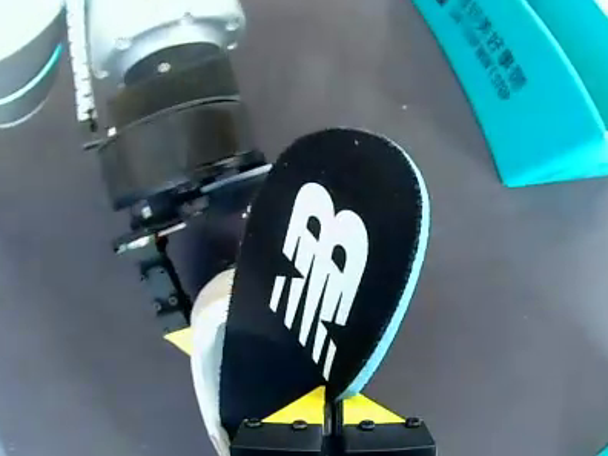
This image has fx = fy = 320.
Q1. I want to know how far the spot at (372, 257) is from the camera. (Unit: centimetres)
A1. Approximately 9.5 cm

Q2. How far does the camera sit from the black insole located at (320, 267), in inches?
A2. Approximately 4.2 in

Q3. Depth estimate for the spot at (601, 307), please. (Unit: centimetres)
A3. Approximately 27.8 cm

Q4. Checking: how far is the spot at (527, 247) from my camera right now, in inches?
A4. Approximately 11.2 in

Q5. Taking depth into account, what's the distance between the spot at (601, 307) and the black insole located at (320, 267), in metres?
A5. Approximately 0.422 m

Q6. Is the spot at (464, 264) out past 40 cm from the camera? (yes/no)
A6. No

